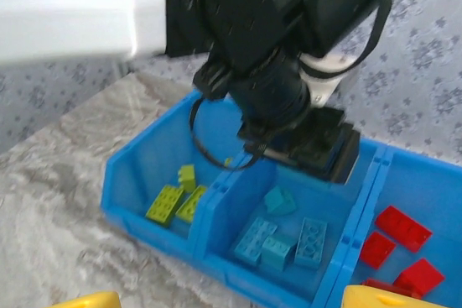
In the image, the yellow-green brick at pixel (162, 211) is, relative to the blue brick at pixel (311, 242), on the left.
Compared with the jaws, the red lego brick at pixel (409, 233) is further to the right in the image.
